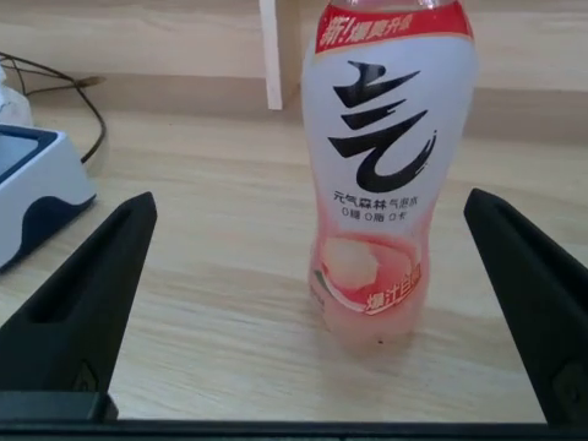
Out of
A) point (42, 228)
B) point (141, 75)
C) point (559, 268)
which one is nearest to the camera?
point (559, 268)

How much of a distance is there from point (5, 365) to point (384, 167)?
5.00 inches

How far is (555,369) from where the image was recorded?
82 mm

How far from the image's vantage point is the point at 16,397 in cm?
5.9

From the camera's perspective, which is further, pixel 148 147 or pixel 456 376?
pixel 148 147

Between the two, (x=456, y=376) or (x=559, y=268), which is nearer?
(x=559, y=268)

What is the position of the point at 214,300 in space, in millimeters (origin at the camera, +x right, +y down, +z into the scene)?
(-54, 55, 269)

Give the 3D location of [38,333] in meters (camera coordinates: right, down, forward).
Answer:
(-0.046, 0.020, 0.070)

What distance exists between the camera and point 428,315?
0.247m

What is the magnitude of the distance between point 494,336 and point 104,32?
67.6 cm

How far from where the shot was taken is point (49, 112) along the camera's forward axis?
21.71 inches

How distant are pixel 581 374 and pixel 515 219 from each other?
4.4 cm

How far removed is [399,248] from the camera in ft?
0.599

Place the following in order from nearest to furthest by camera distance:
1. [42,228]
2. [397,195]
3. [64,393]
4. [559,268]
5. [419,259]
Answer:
1. [64,393]
2. [559,268]
3. [397,195]
4. [419,259]
5. [42,228]

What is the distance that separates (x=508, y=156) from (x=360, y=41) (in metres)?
0.305

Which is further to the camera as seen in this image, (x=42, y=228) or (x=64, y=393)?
(x=42, y=228)

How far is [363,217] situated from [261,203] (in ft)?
0.613

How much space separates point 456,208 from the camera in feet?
1.058

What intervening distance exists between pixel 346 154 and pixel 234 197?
21.7 cm

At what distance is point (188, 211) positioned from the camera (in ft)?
1.137

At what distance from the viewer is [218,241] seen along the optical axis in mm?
313

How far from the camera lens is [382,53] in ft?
0.422

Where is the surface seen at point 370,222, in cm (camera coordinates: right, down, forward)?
(3.2, 0.1, 17.1)
